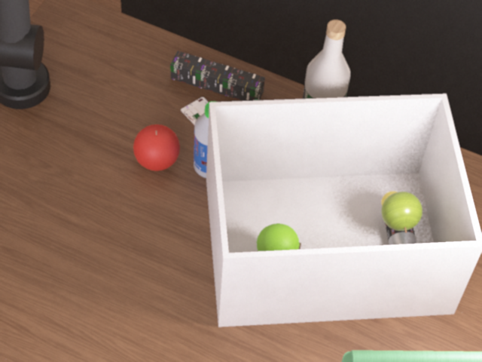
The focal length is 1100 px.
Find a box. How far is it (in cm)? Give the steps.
Pixel: (216, 77)
Edges: (171, 63), (263, 91)
Span in pixels = √((263 - 171)² + (91 - 63)²) = 96 px
Real span ≈ 18.3 cm
Distance = focal length · real span / span in pixels = 1100 · 18.3 / 96 = 209.7 cm
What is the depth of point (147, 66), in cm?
213.6
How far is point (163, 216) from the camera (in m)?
1.939
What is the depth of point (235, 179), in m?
1.984
